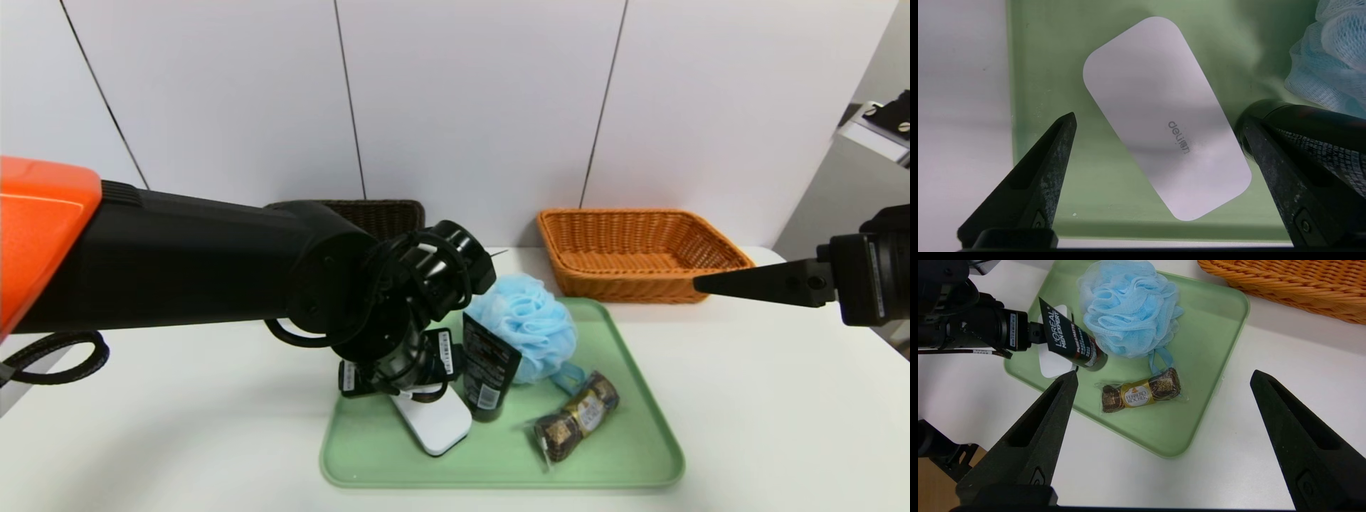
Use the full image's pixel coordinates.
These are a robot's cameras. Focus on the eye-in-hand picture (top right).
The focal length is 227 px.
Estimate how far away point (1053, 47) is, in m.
0.143
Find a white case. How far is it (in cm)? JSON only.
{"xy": [1159, 116], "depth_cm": 13.0}
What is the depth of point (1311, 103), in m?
0.156
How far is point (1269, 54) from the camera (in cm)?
15.6
